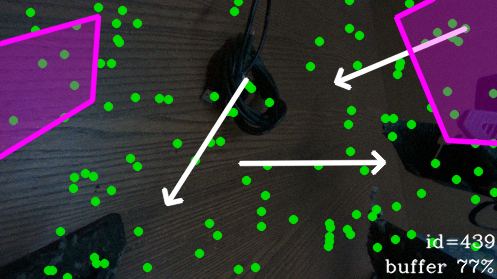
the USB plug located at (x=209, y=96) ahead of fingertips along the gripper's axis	0.179 m
